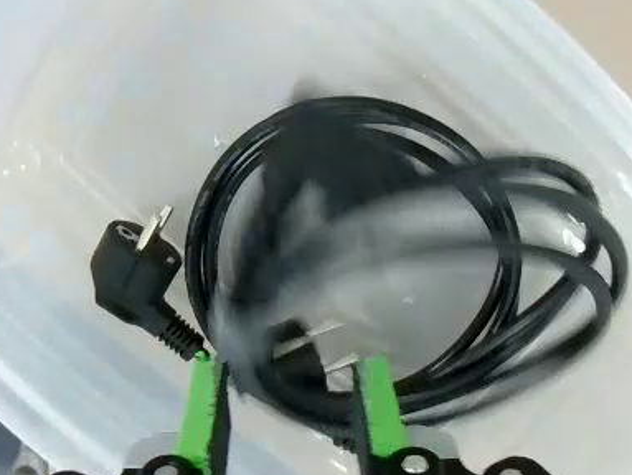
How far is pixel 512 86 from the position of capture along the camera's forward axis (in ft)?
0.839

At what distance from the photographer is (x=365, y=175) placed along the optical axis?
0.819 feet

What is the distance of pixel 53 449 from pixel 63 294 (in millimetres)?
82

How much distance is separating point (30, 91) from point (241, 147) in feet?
0.353

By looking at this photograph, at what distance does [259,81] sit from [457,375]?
157 mm

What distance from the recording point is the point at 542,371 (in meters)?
0.275

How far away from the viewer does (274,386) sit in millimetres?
259

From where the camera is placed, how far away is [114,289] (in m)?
0.244

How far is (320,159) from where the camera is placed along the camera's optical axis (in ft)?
0.814

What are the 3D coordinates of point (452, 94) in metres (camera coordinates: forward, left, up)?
(0.257, -0.061, 0.063)

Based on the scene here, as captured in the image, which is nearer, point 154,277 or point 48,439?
point 48,439

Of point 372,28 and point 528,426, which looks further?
point 528,426

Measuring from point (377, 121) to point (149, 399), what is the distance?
150 millimetres

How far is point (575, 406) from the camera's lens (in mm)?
298

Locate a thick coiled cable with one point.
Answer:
(507, 268)

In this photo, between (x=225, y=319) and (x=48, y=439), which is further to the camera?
(x=225, y=319)

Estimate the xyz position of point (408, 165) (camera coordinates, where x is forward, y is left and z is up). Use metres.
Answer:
(0.247, -0.039, 0.030)

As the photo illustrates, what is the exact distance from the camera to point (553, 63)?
0.153 m
